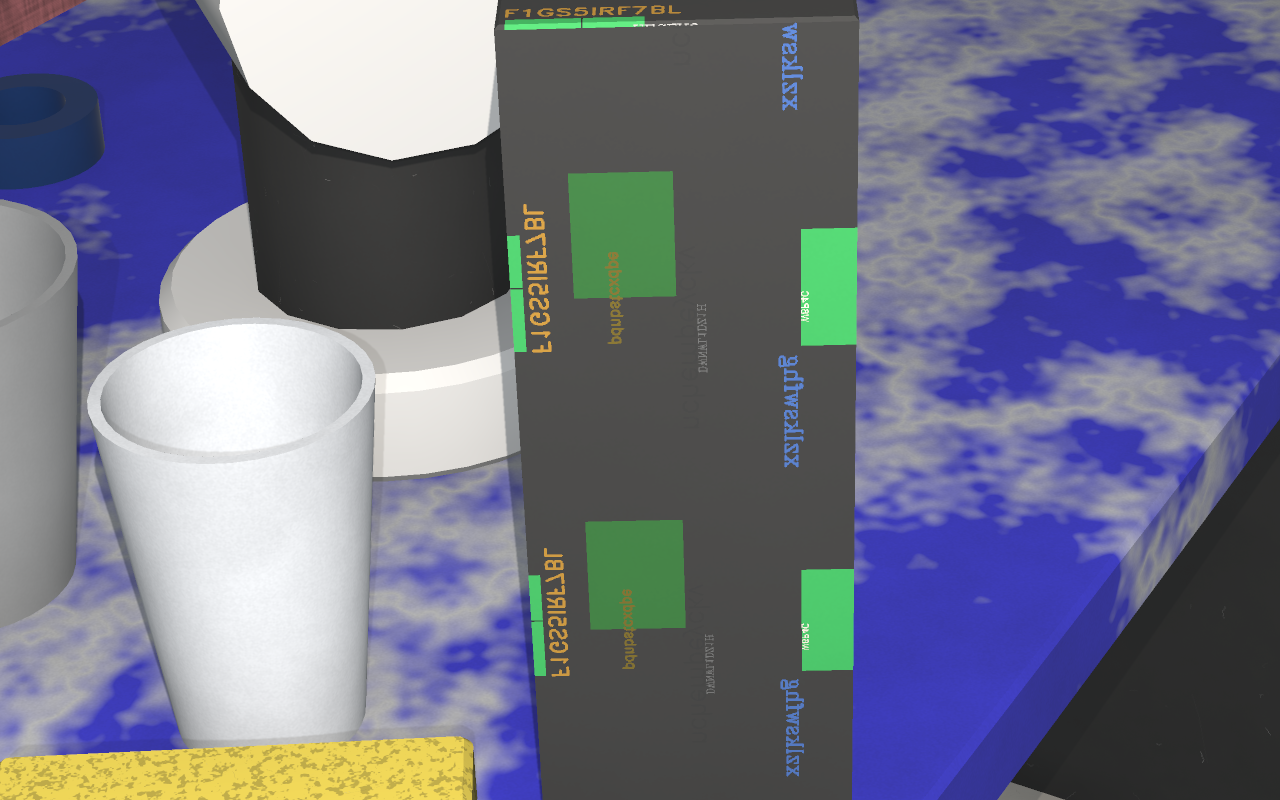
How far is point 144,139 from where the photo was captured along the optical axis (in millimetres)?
982

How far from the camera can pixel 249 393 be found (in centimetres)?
67.7

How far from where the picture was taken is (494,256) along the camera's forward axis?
79.3cm

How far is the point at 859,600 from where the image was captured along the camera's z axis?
725 mm

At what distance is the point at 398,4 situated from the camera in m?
0.72

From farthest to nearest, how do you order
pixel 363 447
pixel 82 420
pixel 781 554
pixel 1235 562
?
pixel 1235 562 → pixel 82 420 → pixel 363 447 → pixel 781 554

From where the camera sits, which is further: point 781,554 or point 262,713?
point 262,713

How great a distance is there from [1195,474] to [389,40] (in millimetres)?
257

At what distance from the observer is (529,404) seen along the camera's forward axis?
582 mm

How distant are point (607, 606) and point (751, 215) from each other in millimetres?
100

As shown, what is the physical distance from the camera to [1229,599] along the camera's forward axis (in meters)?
1.64

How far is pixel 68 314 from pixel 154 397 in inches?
1.97

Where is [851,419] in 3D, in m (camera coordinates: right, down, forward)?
(0.044, 0.004, 0.583)

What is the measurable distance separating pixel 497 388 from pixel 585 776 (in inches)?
6.63

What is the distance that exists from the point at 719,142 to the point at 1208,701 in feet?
3.93

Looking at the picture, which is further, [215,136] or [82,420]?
[215,136]

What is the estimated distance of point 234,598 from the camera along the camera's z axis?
638mm

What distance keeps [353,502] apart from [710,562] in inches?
3.63

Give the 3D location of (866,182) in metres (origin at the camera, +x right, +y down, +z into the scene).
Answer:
(0.076, -0.073, 0.934)

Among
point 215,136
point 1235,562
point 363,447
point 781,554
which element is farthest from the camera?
point 1235,562

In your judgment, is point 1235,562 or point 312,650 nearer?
point 312,650

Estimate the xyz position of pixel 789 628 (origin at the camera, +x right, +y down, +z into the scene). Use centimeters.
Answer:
(3.3, 5.0, 61.0)

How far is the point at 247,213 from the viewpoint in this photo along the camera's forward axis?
85.1 cm
